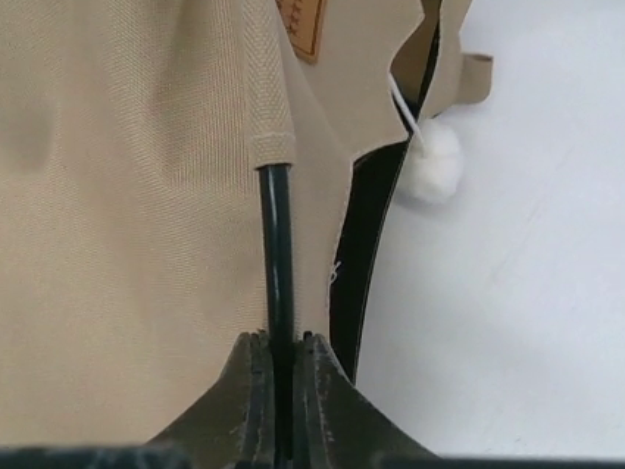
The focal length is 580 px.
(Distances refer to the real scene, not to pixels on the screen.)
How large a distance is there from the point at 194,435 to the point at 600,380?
1.062 ft

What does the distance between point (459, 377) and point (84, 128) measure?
26.7 centimetres

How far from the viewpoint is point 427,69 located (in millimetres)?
342

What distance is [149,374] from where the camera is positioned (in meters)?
0.181

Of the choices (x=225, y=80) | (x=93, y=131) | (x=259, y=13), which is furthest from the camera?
(x=93, y=131)

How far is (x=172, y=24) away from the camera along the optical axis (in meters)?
0.145

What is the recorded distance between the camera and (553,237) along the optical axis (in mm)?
370

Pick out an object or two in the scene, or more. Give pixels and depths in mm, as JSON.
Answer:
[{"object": "thin black pole", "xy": [278, 234], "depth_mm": 118}]

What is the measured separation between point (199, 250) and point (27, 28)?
0.285 ft

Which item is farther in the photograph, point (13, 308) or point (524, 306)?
point (524, 306)

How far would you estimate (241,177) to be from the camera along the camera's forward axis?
145 millimetres

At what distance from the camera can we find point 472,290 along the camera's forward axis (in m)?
0.367

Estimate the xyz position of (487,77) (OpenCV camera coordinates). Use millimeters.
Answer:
(119, -106, 403)

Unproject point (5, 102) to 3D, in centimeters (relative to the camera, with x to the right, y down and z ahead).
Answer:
(-9.9, -4.3, 18.4)

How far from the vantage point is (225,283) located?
15.5 centimetres

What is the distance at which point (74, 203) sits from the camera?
7.19 inches

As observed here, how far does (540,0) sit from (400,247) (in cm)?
21.0

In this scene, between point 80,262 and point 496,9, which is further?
point 496,9
